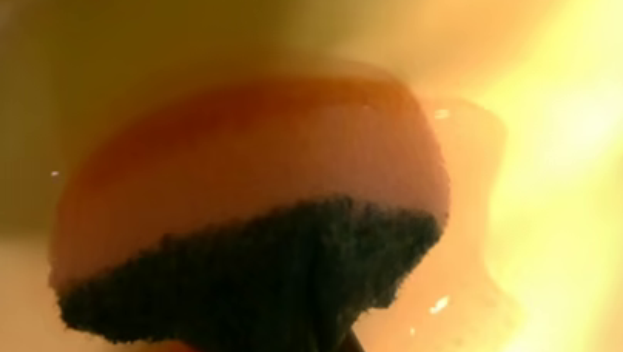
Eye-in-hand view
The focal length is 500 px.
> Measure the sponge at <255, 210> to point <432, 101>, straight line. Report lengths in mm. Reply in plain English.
Approximately 34 mm.
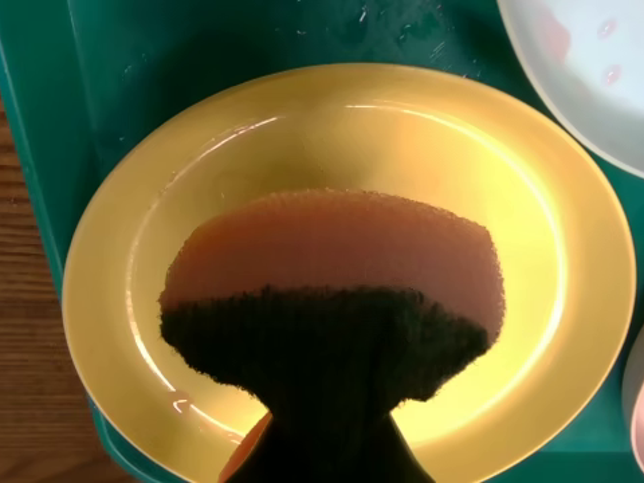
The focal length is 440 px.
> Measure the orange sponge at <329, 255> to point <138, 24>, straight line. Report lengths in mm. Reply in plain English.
Approximately 99 mm.
